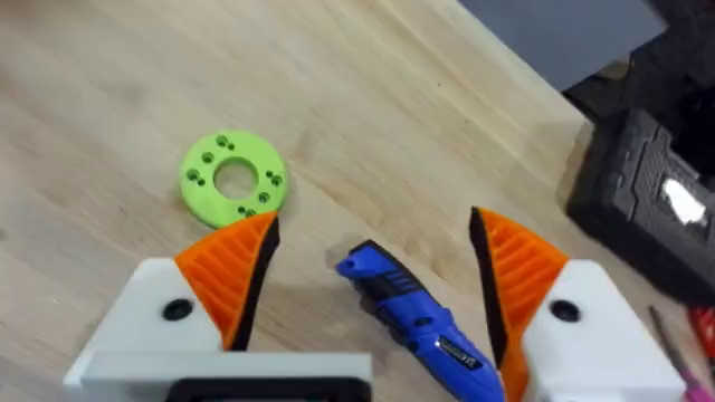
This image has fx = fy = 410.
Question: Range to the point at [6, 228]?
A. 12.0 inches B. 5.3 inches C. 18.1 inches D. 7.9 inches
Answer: A

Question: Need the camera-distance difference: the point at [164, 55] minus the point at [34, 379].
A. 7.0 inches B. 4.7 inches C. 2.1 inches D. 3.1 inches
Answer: D

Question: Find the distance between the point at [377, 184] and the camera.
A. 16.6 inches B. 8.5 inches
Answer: A

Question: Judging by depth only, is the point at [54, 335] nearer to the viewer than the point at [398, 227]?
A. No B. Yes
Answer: B

